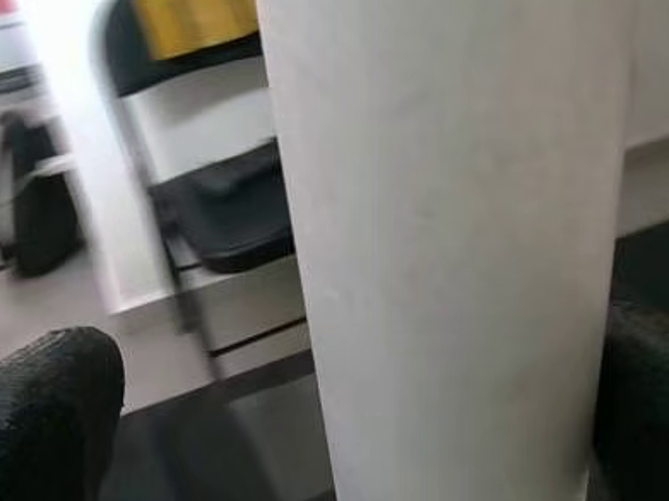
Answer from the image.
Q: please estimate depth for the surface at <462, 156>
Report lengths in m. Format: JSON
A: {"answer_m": 0.062}
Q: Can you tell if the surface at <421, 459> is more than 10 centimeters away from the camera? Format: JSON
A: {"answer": false}
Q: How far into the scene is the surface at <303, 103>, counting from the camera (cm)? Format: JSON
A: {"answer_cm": 6.5}
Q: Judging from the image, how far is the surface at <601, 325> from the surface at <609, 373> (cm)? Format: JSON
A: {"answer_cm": 0.9}
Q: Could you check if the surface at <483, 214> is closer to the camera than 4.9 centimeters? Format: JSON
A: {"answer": false}
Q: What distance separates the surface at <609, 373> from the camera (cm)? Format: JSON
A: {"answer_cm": 8.3}
